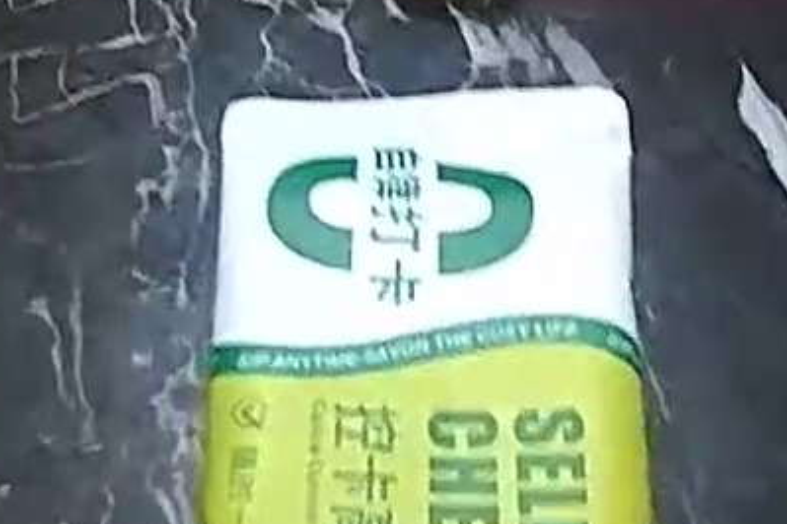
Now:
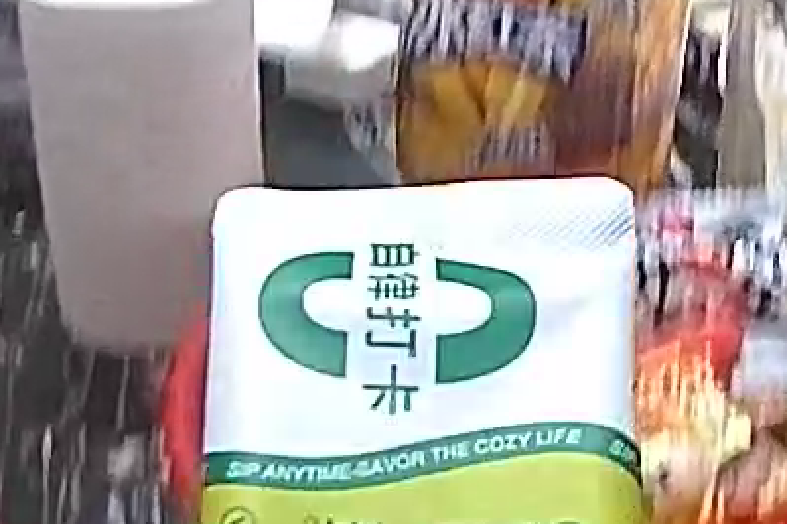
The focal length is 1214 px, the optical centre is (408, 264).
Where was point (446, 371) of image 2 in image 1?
moved
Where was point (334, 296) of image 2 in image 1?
moved
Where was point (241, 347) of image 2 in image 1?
moved
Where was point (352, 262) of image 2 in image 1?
moved
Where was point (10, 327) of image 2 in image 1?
out of view
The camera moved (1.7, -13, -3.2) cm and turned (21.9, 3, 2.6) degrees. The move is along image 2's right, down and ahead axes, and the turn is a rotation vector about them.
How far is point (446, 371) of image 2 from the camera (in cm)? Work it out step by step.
In image 1: it moved, so can't triangulate
Depth by eye ≈ 13.2 cm
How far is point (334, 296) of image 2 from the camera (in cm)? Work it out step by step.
In image 1: it moved, so can't triangulate
Depth by eye ≈ 13.7 cm
